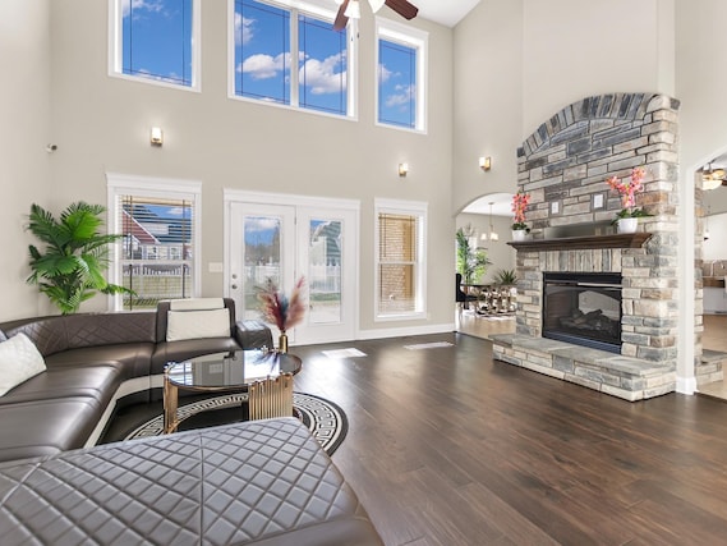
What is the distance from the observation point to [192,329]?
409 centimetres

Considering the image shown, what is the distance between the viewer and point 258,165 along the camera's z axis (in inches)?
214

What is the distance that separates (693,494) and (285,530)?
2281 millimetres

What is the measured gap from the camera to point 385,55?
6.43 m

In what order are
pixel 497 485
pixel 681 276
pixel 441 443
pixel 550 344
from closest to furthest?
1. pixel 497 485
2. pixel 441 443
3. pixel 681 276
4. pixel 550 344

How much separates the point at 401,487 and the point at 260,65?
18.7 ft

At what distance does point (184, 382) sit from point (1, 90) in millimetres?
3294

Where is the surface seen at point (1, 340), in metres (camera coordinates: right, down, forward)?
(-2.60, 0.49, 2.74)

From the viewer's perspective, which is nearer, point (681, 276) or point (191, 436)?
point (191, 436)

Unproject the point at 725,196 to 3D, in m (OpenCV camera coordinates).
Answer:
(7.60, -1.61, 7.89)

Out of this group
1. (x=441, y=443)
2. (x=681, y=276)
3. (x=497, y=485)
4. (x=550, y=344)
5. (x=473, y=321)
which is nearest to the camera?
(x=497, y=485)

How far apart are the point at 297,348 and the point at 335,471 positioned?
431cm

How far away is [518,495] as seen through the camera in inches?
79.3

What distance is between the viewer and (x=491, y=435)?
8.93 feet

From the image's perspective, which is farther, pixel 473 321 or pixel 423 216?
pixel 473 321

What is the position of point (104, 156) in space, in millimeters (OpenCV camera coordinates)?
(-3184, -1429, 4658)

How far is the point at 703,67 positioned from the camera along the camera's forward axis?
355 cm

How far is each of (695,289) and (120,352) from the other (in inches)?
215

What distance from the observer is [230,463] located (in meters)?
1.32

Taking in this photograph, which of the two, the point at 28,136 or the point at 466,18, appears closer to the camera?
the point at 28,136

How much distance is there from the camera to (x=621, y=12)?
3963mm

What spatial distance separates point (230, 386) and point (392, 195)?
4610mm

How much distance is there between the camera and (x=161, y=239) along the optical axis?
4.96 metres
